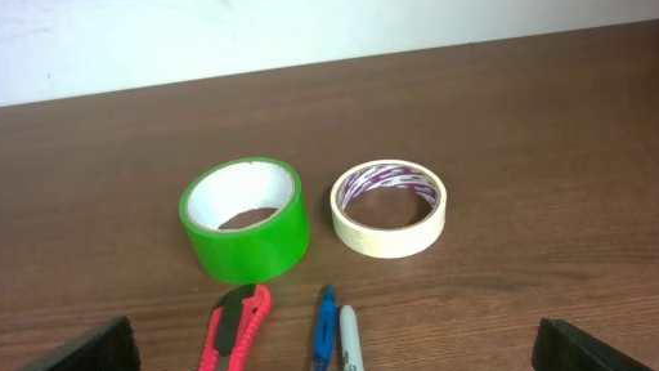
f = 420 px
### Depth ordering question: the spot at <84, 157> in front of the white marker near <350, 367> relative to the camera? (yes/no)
no

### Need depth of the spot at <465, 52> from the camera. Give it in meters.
0.583 m from the camera.

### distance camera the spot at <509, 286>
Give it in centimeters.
The camera is 27.9 cm from the spot at <509, 286>.

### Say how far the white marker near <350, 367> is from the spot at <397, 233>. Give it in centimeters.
Looks like 9.8 cm.

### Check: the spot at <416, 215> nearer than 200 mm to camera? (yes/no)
no

